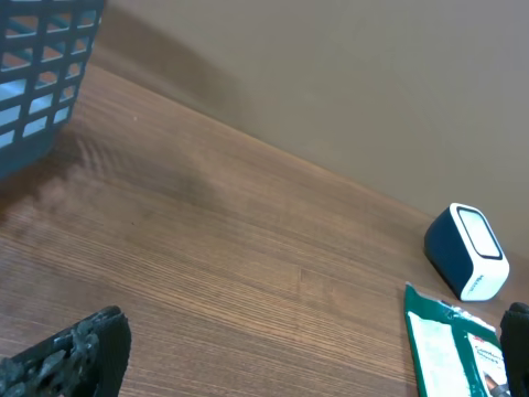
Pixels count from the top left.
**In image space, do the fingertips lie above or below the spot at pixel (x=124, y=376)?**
Above

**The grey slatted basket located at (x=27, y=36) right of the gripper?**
No

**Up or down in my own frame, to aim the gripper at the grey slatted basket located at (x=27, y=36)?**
Up

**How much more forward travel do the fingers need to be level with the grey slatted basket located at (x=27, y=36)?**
Around 17.6 centimeters

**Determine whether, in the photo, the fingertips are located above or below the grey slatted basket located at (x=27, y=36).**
Below

